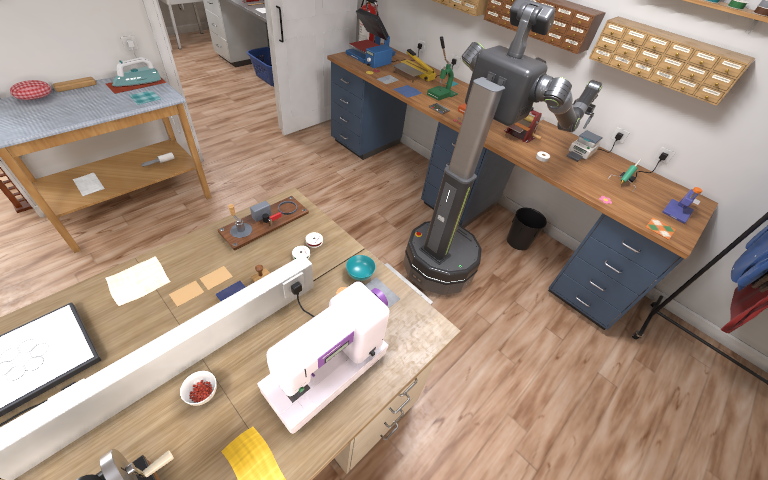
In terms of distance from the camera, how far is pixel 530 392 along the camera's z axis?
212.8cm

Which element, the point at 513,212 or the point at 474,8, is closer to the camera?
the point at 474,8

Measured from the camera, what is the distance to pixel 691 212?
2.042 meters

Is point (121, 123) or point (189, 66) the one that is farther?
point (189, 66)

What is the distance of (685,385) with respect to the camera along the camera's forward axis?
2263mm

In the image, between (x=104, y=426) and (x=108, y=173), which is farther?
(x=108, y=173)

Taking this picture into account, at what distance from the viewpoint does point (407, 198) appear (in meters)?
3.235

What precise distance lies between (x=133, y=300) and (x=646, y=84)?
2.846 metres

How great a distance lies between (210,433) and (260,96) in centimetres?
399.7

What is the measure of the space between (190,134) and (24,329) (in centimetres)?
173.0

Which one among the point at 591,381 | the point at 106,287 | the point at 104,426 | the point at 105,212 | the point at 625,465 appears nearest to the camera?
the point at 104,426

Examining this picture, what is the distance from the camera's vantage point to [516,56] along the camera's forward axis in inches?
64.24

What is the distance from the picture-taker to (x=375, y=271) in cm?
152.7

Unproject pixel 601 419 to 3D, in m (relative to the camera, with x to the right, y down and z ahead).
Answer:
(1.232, 1.016, 2.063)

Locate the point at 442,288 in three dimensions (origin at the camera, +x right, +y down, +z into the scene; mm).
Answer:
(394, 326, 2450)

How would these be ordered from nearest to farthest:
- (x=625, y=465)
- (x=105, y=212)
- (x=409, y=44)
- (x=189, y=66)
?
(x=625, y=465)
(x=105, y=212)
(x=409, y=44)
(x=189, y=66)

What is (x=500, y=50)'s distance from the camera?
169.8 centimetres

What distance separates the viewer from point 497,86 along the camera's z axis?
5.366 ft

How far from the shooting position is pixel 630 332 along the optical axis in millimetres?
2494

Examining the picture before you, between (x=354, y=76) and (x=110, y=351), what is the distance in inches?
102.69

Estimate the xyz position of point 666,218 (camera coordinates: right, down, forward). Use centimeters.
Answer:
(156.0, -11.9, 201.2)

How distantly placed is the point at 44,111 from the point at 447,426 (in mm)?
2878

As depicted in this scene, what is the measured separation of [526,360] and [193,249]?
1972 millimetres
